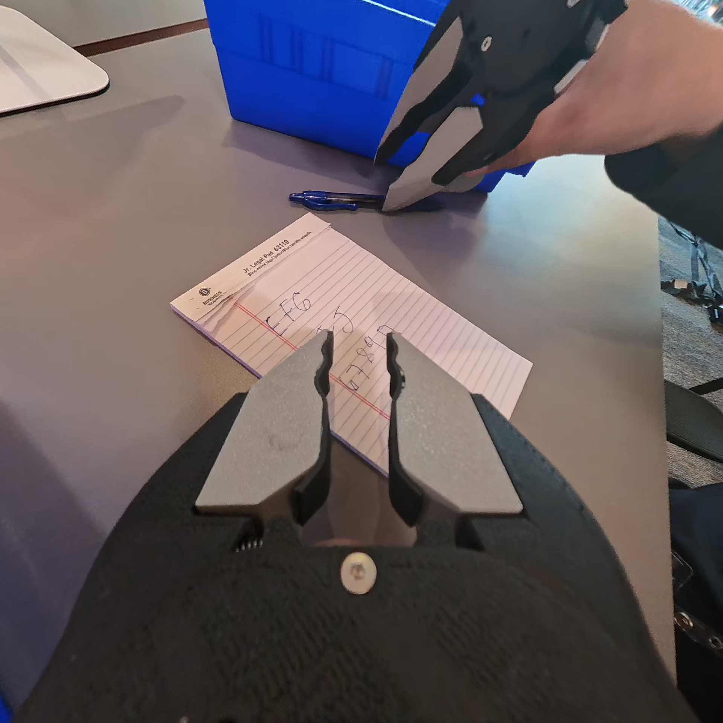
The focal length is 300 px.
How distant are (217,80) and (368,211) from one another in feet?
0.744

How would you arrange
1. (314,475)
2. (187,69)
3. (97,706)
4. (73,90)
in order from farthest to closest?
(187,69), (73,90), (314,475), (97,706)

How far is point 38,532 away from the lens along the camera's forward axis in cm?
12.3

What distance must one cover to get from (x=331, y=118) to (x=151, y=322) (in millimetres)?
238

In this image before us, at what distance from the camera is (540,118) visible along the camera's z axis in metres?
0.177

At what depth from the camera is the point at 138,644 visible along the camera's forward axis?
4.2cm

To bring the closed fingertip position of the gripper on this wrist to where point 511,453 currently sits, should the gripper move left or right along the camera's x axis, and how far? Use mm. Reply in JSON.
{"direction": "right", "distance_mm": 38}

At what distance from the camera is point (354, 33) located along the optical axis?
8.61 inches

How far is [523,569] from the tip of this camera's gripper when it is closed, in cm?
11.5

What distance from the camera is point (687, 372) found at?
1.395 metres

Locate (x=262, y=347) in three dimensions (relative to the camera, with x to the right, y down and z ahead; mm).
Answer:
(-59, -9, 180)

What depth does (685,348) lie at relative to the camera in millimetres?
1477

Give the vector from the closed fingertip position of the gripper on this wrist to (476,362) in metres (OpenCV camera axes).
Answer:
(0.079, 0.015, 0.055)

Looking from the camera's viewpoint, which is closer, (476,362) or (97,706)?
(97,706)

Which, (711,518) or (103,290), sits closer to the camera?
(103,290)

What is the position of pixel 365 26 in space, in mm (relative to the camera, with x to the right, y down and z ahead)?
(3, -237, 215)

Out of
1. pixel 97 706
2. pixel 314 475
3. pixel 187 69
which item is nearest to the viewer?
pixel 97 706

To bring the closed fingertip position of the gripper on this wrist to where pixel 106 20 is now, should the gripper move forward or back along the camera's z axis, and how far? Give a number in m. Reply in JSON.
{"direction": "forward", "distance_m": 0.169}

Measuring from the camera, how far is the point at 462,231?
0.276 m

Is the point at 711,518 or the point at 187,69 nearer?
the point at 711,518

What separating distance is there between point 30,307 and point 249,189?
0.533 ft

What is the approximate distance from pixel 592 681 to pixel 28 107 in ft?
1.388

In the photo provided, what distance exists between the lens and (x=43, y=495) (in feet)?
0.422

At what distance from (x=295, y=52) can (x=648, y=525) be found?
15.88 inches

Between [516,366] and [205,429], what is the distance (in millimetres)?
202

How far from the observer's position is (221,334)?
0.177 meters

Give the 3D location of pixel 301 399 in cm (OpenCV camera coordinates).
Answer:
(-1.8, 1.2, 9.2)
